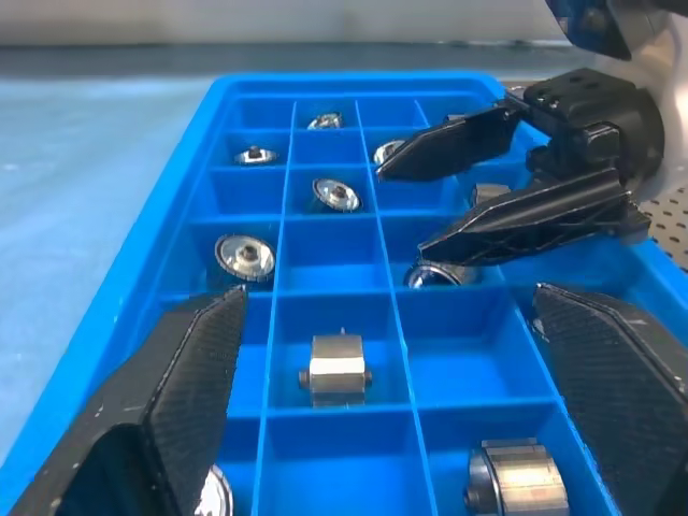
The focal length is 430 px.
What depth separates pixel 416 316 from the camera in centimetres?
19.5

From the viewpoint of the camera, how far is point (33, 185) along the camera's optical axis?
1.103 feet

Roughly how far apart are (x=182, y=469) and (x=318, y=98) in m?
0.329

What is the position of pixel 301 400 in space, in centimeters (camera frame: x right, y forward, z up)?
(-1.9, 18.1, -6.0)

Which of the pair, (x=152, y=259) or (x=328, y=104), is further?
(x=328, y=104)

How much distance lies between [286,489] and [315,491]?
0.035ft

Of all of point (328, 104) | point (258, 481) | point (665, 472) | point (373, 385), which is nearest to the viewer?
point (665, 472)

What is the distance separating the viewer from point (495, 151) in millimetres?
226

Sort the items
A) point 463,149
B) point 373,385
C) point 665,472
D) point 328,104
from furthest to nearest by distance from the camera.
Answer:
point 328,104, point 463,149, point 373,385, point 665,472

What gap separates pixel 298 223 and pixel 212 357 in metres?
0.151

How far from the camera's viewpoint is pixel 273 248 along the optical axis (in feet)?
0.747

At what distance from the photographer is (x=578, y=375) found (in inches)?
3.34

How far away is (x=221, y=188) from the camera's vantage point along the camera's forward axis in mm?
268

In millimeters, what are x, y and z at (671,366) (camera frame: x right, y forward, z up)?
(51, 65, -16)

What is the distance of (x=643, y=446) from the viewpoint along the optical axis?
6.7cm

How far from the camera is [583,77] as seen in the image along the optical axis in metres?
0.186

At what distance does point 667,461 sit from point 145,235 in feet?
0.618

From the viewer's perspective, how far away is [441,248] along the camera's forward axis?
0.172 metres

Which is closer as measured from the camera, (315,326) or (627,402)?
(627,402)

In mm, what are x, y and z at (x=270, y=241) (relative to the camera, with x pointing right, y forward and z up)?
(-41, 230, 11)

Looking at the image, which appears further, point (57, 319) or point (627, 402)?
point (57, 319)

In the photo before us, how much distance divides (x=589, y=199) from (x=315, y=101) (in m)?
0.252

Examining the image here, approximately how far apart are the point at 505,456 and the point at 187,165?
20.9cm
